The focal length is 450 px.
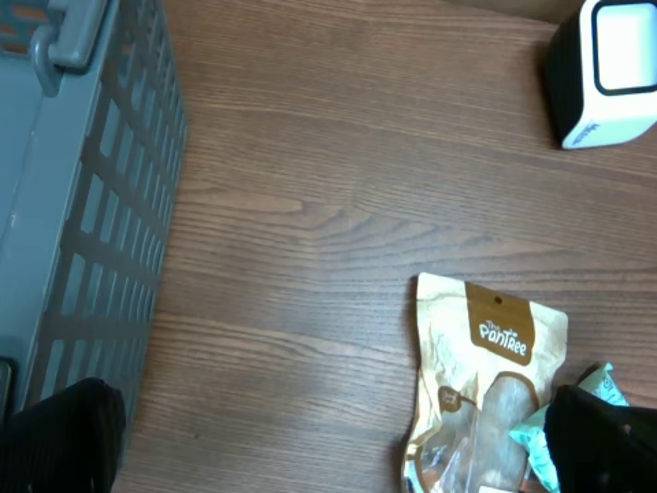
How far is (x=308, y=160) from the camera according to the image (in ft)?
1.406

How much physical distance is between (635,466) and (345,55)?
451 millimetres

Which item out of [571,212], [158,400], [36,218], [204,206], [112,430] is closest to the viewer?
[112,430]

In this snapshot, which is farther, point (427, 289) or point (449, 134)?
point (449, 134)

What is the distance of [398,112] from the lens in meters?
0.447

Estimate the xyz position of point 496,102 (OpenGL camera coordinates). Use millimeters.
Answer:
(174, 150, -459)

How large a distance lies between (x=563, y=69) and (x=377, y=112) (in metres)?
0.185

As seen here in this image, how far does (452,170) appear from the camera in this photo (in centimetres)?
44.0

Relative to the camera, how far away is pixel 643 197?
0.452 meters

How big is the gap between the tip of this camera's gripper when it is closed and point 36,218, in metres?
0.123

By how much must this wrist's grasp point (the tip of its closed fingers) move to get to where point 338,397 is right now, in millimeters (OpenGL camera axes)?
(10, -98, -292)

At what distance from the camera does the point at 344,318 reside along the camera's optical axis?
40.2 cm

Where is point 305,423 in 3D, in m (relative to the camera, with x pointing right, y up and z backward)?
(-0.019, -0.152, -0.381)

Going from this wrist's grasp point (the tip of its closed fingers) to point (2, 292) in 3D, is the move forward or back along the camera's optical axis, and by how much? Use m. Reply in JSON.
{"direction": "forward", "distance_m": 0.049}

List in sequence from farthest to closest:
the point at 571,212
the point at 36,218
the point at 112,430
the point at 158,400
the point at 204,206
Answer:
the point at 571,212 → the point at 204,206 → the point at 158,400 → the point at 36,218 → the point at 112,430

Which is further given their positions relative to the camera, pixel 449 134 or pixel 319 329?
pixel 449 134

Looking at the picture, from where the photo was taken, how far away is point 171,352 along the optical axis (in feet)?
1.255

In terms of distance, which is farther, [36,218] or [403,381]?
[403,381]

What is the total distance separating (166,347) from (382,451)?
207 millimetres

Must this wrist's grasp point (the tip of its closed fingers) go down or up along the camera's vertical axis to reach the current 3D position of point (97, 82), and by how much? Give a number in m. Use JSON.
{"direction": "up", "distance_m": 0.096}

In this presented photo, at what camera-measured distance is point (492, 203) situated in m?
0.437

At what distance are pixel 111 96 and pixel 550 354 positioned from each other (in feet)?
1.294

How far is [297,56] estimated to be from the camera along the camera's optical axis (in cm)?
45.0

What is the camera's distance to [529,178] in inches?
17.53

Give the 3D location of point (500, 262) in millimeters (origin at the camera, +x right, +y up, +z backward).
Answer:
(165, -15, -425)

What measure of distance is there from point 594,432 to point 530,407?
0.352m

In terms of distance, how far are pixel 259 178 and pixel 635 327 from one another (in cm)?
39.0
